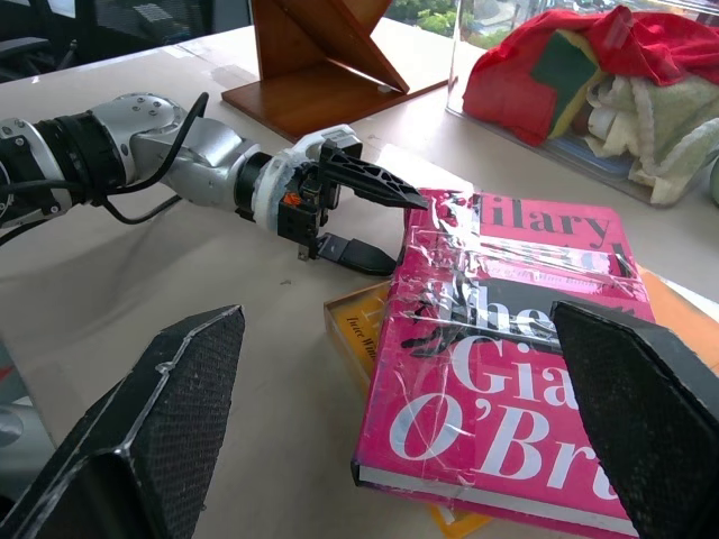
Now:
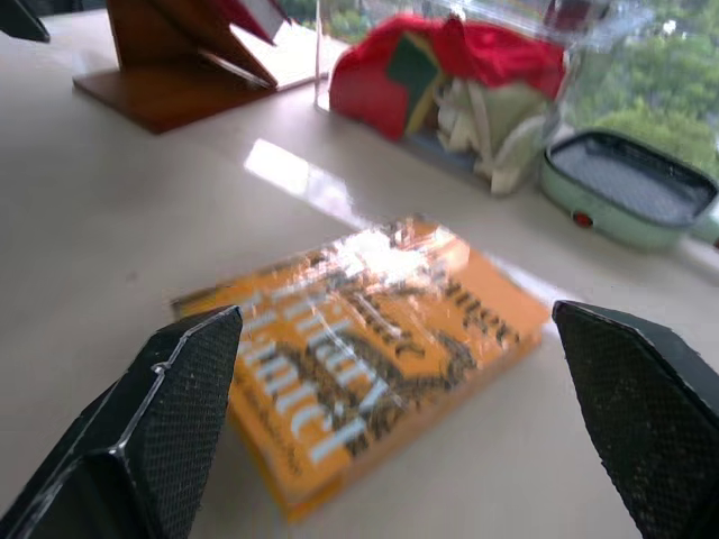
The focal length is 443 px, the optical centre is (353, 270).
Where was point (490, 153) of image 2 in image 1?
[653, 158]
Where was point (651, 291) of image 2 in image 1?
out of view
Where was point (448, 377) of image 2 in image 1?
hidden
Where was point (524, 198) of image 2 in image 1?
[691, 209]
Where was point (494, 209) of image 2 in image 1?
[658, 222]
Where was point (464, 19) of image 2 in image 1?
[633, 10]
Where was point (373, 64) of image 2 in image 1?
[516, 65]
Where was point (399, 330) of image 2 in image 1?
hidden
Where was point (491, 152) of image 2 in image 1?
[655, 157]
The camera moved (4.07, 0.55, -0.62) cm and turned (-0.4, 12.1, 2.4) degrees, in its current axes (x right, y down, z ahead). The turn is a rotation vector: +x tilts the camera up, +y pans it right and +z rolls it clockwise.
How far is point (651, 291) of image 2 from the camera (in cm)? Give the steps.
Same point in image 1: out of view, so can't triangulate
Depth ≈ 36.6 cm
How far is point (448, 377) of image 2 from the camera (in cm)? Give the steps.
Same point in image 1: hidden, so can't triangulate
Depth ≈ 21.7 cm
